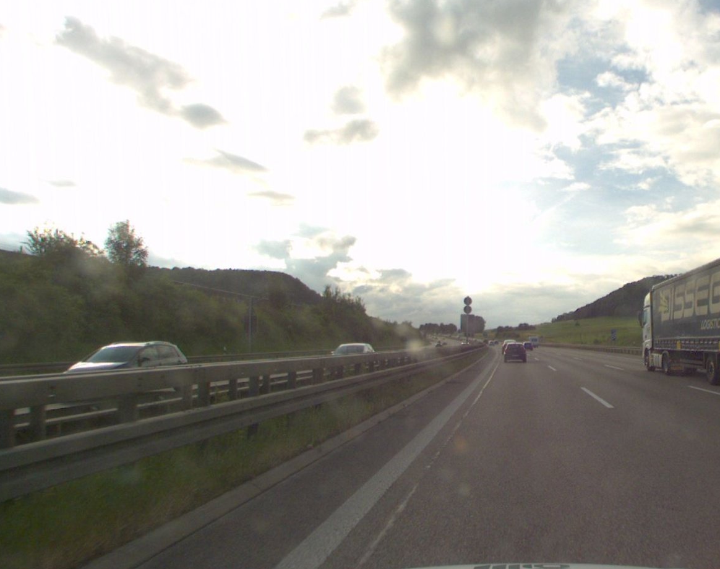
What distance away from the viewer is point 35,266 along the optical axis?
42382 mm

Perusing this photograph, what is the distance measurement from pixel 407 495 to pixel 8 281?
33.7 metres

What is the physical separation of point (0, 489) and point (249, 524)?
181 cm

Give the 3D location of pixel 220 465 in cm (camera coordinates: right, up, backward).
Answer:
(-137, -191, -681)

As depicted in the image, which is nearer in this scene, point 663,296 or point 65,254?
point 663,296

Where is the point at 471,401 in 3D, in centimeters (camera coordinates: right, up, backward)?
(299, -301, -1532)

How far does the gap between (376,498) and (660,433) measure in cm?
535

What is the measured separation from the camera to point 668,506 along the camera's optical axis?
4.80 m

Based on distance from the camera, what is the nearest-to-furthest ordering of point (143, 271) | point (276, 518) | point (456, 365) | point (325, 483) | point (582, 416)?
point (276, 518)
point (325, 483)
point (582, 416)
point (456, 365)
point (143, 271)

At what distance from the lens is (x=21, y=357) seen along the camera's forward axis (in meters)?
35.2

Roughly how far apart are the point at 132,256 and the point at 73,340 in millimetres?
19432

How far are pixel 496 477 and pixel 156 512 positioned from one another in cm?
334

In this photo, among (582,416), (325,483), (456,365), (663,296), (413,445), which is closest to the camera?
(325,483)

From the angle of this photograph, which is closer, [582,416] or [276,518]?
[276,518]

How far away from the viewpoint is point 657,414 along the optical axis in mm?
10973

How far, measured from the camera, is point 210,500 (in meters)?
5.95

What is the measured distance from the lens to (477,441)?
29.7 ft

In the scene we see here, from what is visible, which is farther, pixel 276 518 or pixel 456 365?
pixel 456 365

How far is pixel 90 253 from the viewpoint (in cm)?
4986

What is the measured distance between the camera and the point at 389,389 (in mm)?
16346

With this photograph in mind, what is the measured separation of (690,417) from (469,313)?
143ft

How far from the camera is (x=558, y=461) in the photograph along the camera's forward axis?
7.09 m

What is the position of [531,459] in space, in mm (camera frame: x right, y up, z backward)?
(2243, -2254, -7388)
